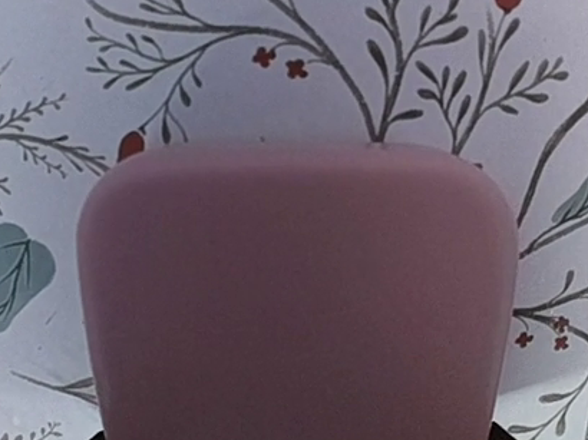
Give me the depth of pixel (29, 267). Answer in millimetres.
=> It's about 102 millimetres away.
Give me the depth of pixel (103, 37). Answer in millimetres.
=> I'd estimate 90 millimetres.
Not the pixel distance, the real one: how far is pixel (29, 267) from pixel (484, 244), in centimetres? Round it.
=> About 10 centimetres, straight-line.
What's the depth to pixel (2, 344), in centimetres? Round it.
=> Its depth is about 11 centimetres.
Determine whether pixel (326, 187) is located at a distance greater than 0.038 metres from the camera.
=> Yes
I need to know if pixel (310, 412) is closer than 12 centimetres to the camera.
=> Yes
